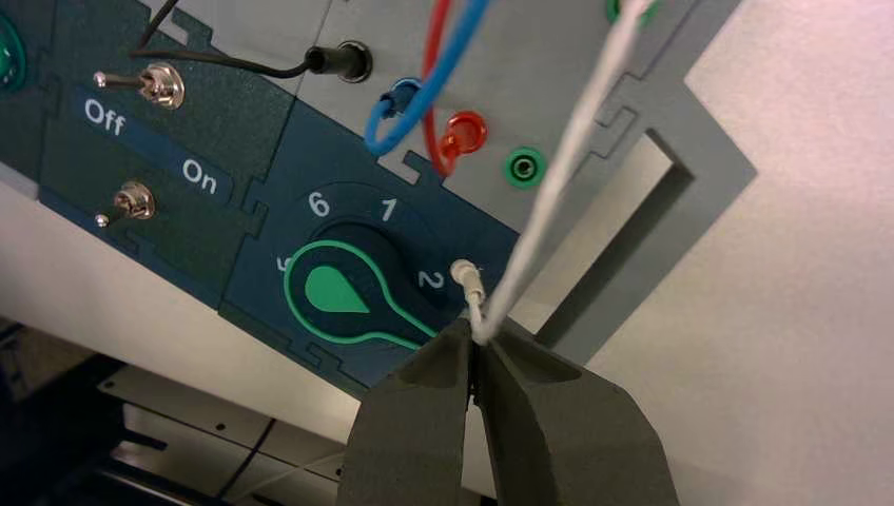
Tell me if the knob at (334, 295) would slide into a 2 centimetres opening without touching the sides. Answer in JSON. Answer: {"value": false}
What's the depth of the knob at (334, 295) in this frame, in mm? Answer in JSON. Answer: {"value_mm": 163}
